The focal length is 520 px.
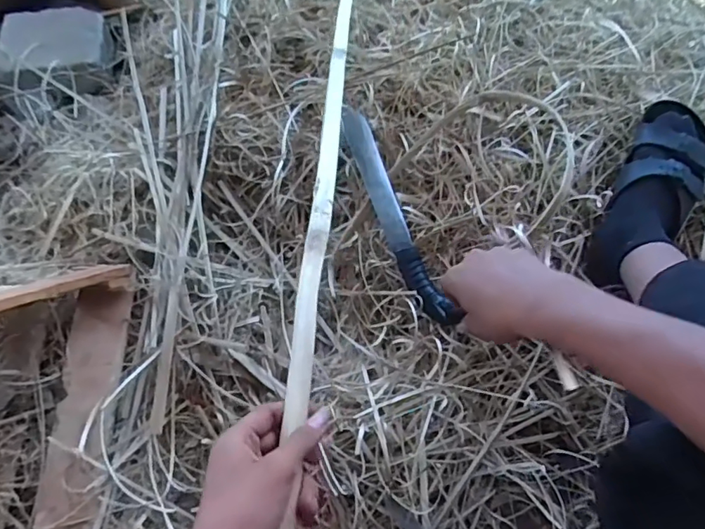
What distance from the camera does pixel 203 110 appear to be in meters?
0.886

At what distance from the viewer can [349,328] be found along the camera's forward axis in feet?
2.480

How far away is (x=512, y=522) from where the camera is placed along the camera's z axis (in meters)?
0.621

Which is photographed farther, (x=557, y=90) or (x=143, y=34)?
(x=143, y=34)

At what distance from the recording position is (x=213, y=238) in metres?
0.838

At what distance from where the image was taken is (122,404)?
72.4 centimetres

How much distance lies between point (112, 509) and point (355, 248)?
46.0 cm

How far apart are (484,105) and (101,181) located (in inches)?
24.91

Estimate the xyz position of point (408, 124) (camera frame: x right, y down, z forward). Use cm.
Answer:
(8.9, -21.9, 81.2)

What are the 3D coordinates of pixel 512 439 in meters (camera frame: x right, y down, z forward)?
(0.207, 0.225, 0.662)

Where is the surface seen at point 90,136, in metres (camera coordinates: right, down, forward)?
(-0.456, -0.223, 0.940)

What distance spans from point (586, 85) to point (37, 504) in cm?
92.7

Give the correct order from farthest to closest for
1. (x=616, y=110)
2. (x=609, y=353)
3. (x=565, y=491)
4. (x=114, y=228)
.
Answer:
(x=114, y=228) > (x=616, y=110) > (x=565, y=491) > (x=609, y=353)

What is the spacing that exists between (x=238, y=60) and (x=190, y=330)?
48.5 cm

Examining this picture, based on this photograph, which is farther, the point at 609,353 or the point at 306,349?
the point at 306,349

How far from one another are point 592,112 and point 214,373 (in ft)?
2.147

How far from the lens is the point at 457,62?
2.629 ft

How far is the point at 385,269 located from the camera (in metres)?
0.738

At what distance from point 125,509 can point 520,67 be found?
81.7 cm

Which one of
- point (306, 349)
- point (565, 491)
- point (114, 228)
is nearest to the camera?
point (306, 349)

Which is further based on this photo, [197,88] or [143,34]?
[143,34]

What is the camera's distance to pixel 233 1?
0.971 meters

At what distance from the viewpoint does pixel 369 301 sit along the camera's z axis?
73.6 cm
